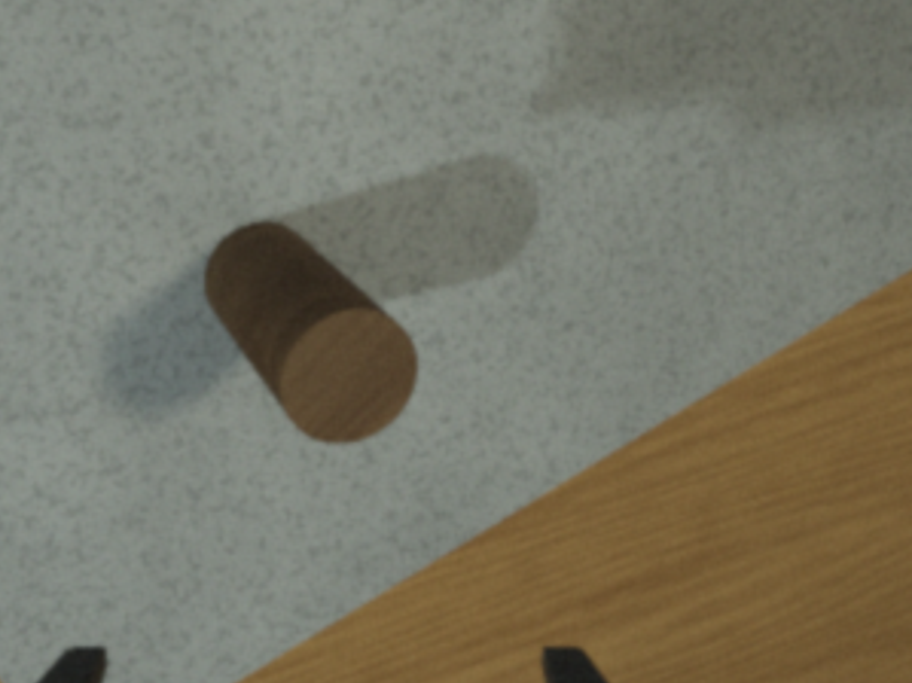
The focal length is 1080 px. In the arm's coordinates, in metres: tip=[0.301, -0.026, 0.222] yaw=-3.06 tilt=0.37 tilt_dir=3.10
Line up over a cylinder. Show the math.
Cylinder: at (309, 333)
Spot straight below the gripper: (113, 263)
Gap right in the image: about 0.035 m
Gap up in the image: about 0.003 m
Image right, in the arm's axes = (cos(yaw), sin(yaw)) = (cos(-3.06), sin(-3.06)) = (-0.997, -0.082)
Image up, in the arm's axes = (-sin(yaw), cos(yaw)) = (0.082, -0.997)
Move = gap right * image right + gap up * image up = 0.035 * (-0.997, -0.082) + 0.003 * (0.082, -0.997) = (-0.035, -0.006) m
Goal = tip + move = (0.301, -0.026) + (-0.035, -0.006) = (0.266, -0.032) m
Distance to move = sqrt((-0.035)^2 + (-0.006)^2) = 0.036 m
Lined up already (within 0.02 m)? 0.036 >= 0.02, so no
